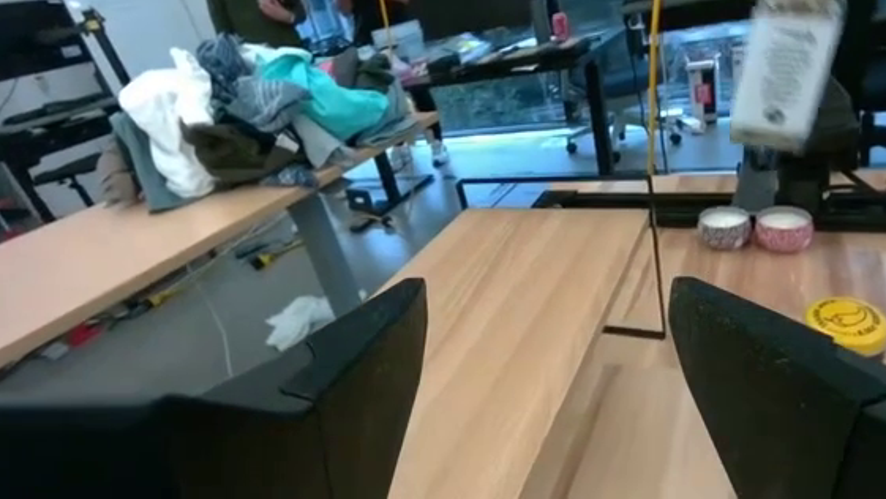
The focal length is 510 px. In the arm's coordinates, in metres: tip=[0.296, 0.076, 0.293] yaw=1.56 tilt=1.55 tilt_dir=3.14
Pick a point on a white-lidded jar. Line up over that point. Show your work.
White-lidded jar: at (790, 41)
Going straight down, the gripper lands: below the picture
Error right in the picture ~ 0.163 m
Error up in the picture ~ 0.209 m
Picture right, in the arm's axes = (cos(yaw), sin(yaw)) = (cos(1.56), sin(1.56)) = (0.011, 1.000)
Picture up, in the arm's axes = (-sin(yaw), cos(yaw)) = (-1.000, 0.011)
Move = error right * picture right + error up * picture up = 0.163 * (0.011, 1.000) + 0.209 * (-1.000, 0.011) = (-0.207, 0.165) m
Goal = tip + move = (0.296, 0.076) + (-0.207, 0.165) = (0.089, 0.241) m
Distance to move = sqrt((-0.207)**2 + 0.165**2) = 0.265 m
Lined up before moving (within 0.02 m)? 0.265 >= 0.02, so no
